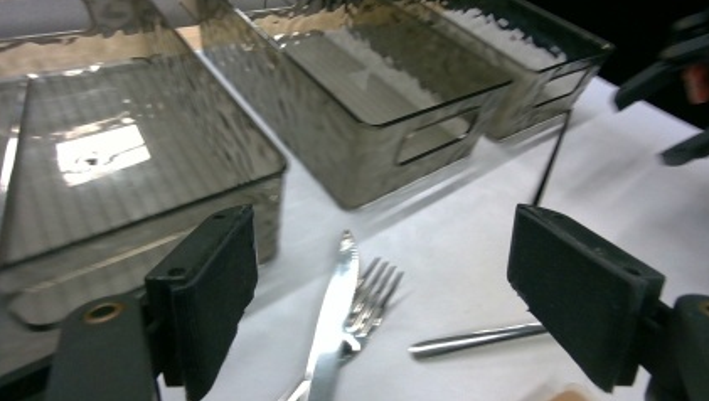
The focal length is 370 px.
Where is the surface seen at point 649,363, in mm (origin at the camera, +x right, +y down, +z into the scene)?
(53, 29, 65)

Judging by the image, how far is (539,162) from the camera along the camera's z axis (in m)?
0.35

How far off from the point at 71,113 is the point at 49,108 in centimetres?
1.7

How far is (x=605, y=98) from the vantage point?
0.47 meters

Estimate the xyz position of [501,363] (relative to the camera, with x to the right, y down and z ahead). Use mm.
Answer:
(84, 93, 207)

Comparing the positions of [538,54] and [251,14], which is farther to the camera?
[538,54]

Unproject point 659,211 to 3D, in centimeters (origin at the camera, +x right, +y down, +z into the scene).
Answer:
(27.7, 1.0, 32.9)

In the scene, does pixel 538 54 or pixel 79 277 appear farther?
pixel 538 54

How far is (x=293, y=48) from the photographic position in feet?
1.35

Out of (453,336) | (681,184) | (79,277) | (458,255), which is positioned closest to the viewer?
(79,277)

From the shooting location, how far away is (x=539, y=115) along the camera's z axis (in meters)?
0.37

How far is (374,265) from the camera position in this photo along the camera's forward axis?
0.24 meters

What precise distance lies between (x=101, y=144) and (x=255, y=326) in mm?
180

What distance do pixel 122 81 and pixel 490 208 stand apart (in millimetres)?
329

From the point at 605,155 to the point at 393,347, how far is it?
323 millimetres

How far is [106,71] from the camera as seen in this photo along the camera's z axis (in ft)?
1.05

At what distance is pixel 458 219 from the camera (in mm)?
278

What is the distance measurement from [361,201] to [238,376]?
5.27 inches

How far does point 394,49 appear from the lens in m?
0.37

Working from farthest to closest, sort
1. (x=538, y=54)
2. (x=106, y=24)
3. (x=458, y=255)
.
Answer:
(x=538, y=54) > (x=106, y=24) > (x=458, y=255)

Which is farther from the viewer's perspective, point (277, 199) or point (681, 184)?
point (681, 184)

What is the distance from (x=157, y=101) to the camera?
0.994ft

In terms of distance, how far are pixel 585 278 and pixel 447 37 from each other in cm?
28.8
